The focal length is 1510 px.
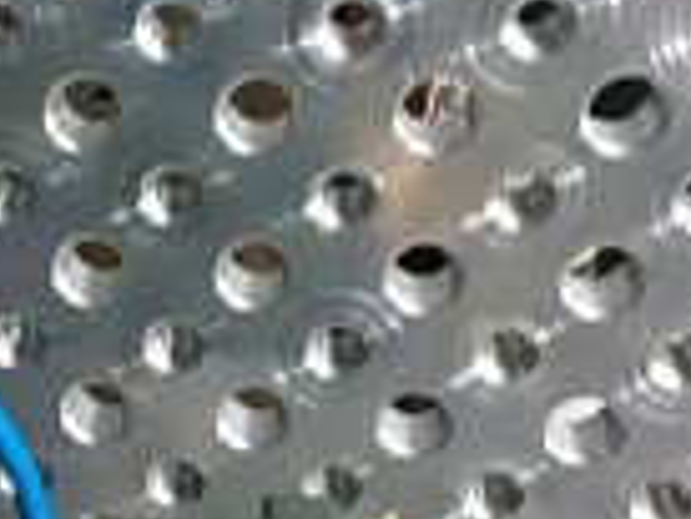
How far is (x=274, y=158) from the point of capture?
0.587 feet

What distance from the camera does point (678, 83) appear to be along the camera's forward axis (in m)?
0.18

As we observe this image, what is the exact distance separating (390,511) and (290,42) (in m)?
0.06

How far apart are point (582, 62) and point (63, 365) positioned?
71mm

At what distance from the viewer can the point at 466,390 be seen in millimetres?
192

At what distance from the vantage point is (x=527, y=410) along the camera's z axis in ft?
0.63

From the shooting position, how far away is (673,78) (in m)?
0.18

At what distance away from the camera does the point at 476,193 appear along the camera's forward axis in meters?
0.18

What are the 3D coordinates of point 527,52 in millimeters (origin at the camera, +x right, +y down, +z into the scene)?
(19, -22, 175)

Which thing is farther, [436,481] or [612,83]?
[436,481]

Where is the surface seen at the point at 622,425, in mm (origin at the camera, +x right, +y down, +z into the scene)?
(33, 21, 194)

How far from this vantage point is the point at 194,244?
0.601ft

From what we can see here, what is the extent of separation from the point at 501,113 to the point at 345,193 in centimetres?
2.0

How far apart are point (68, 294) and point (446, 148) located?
4.8cm

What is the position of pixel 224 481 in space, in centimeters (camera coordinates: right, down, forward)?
(-1.5, 2.9, 19.7)

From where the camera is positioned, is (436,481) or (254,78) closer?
(254,78)

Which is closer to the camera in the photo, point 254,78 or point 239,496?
point 254,78

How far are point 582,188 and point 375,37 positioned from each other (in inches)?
1.16

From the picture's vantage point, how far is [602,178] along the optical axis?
181 millimetres

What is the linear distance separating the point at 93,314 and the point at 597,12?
0.07m

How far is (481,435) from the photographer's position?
7.64 inches
